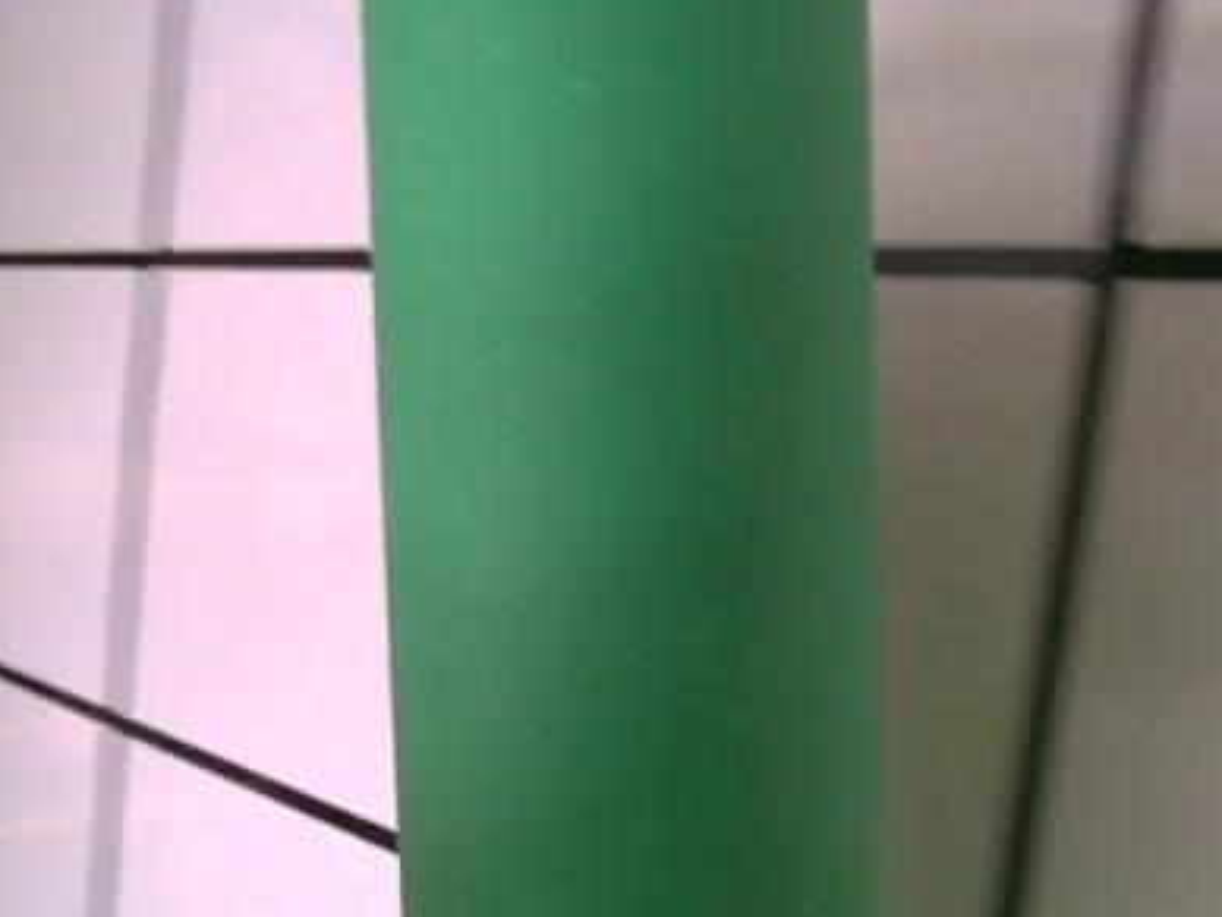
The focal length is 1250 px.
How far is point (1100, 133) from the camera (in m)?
0.142
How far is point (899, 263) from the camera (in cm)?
15.7
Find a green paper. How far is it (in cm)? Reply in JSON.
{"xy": [615, 1], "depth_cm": 5.5}
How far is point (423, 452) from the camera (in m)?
0.061
